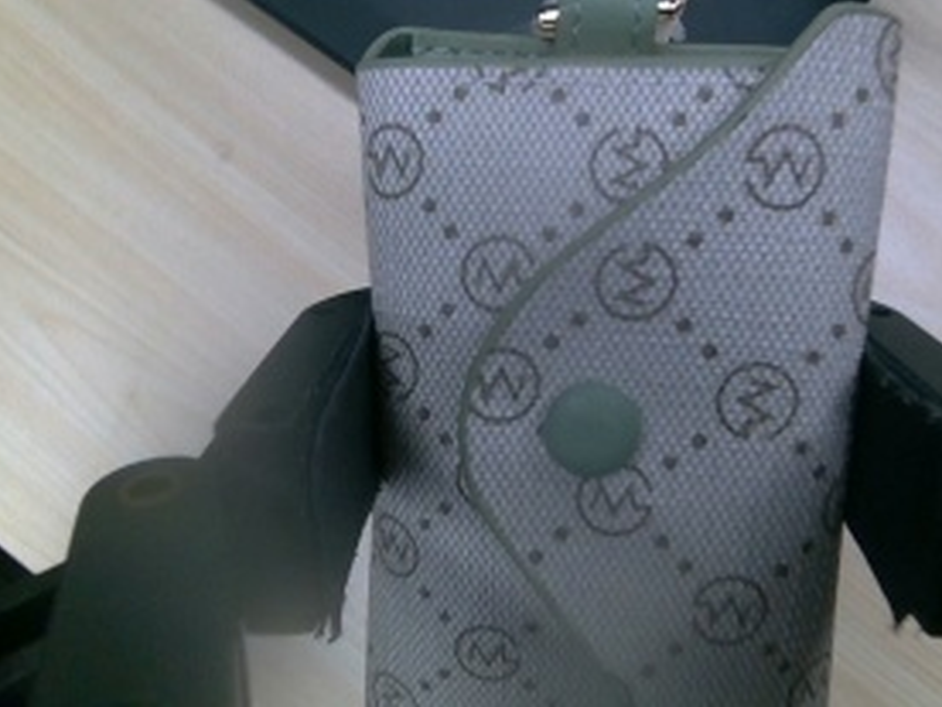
[request] With the gripper camera fixed, should the grey patterned key pouch be shifted right or left to centre it horizontally?
[reply] Left
[request] With respect to the grey patterned key pouch located at (622,182), what is the relative position of the green snap button located at (592,414) along the camera's left/right, up/down and forward/back axes? (in meters)
[reply] Left by 0.003m, down by 0.024m and forward by 0.004m
[request] From what you can see, is the green snap button too wide to fit between fingers opened to 0.03m?
[reply] No
